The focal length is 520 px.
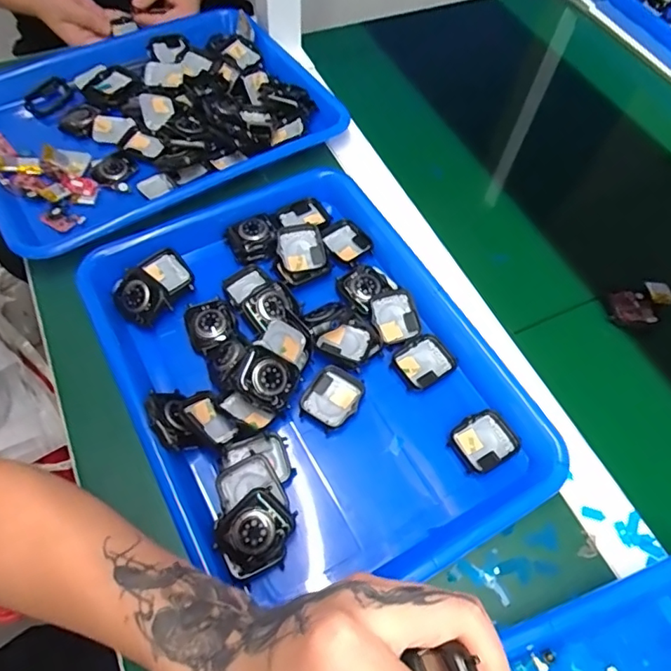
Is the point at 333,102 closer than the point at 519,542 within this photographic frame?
No

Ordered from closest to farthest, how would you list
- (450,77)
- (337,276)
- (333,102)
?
(337,276) < (333,102) < (450,77)

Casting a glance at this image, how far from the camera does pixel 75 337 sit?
0.503 meters

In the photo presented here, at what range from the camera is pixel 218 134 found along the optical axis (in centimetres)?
49.3

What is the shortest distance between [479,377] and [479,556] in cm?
12.6

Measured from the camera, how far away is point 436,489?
36.0 centimetres

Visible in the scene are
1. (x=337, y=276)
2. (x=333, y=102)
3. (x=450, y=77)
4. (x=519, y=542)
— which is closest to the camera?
(x=519, y=542)

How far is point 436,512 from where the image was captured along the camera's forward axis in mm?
351

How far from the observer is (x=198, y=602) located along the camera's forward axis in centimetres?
25.4

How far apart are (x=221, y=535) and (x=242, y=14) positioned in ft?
1.815

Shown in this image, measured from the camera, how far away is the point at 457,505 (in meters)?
0.355

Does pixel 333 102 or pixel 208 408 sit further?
pixel 333 102

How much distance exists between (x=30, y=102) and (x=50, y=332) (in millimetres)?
250

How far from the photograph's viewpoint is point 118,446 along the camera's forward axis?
580 mm

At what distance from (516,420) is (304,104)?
366mm

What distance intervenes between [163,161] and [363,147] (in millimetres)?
199

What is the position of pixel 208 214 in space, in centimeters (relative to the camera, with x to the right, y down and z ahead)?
(-10.9, -10.4, 44.5)

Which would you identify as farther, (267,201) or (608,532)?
(267,201)

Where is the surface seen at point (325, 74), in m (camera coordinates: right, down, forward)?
(-0.014, -0.350, 0.695)

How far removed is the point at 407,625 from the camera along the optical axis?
0.205 m

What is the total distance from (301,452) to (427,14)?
620 millimetres

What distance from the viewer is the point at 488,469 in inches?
14.31

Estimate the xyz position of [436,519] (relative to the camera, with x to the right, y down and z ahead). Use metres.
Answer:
(0.068, 0.123, 0.349)
